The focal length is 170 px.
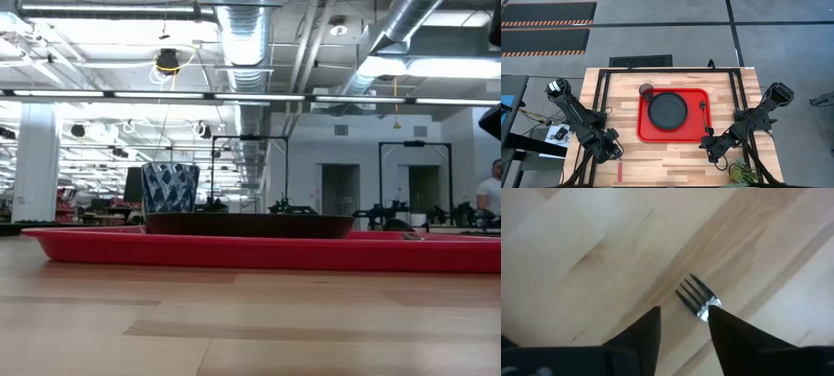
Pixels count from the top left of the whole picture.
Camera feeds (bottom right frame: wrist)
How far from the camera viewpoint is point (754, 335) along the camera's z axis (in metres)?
0.066

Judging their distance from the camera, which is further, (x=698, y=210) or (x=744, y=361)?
(x=698, y=210)

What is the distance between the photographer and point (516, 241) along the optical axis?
14.4 centimetres

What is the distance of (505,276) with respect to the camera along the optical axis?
14.7 cm

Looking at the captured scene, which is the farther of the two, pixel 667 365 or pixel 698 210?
pixel 667 365

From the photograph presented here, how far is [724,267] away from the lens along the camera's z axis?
18.0 centimetres

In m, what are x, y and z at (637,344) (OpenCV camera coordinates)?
(-0.011, 0.021, 0.060)

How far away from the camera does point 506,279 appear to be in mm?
147

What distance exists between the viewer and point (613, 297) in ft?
0.551

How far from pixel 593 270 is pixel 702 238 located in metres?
0.112

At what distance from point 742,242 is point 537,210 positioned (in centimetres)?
19.5

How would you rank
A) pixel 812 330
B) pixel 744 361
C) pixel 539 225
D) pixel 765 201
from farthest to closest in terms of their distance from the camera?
pixel 812 330
pixel 765 201
pixel 539 225
pixel 744 361

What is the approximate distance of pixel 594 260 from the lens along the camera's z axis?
158 millimetres

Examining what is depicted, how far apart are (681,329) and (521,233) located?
175 mm

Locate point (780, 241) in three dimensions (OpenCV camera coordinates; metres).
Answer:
(0.123, -0.046, 0.184)

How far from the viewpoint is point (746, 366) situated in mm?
64

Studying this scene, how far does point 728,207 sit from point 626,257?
0.372 ft
